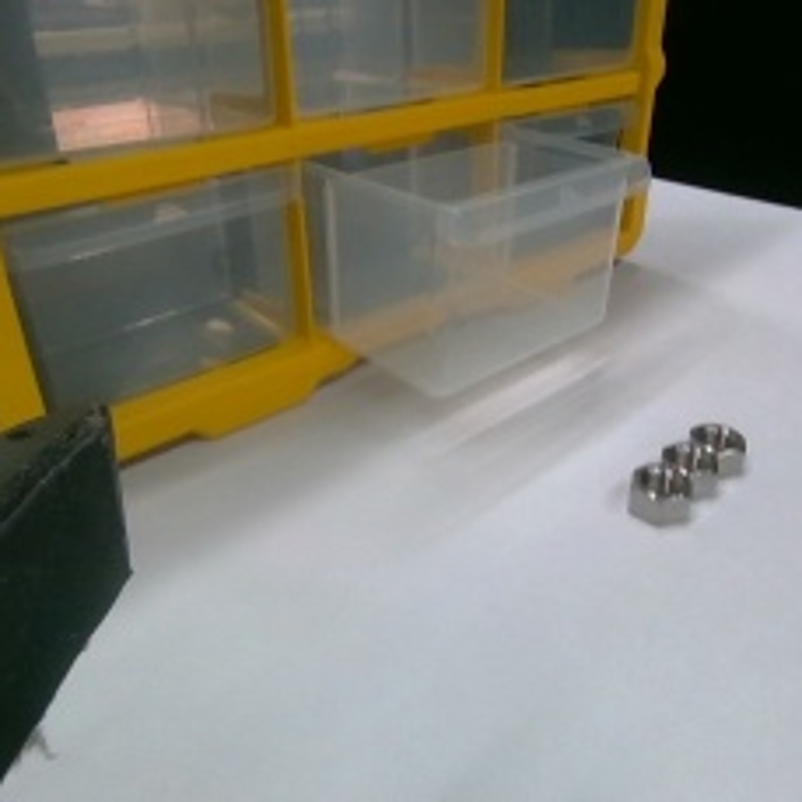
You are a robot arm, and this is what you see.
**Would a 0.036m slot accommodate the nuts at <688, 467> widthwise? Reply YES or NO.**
YES

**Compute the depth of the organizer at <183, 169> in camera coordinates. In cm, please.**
28.1

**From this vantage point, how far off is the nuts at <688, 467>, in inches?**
11.3

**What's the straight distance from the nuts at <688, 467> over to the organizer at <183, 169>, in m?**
0.219

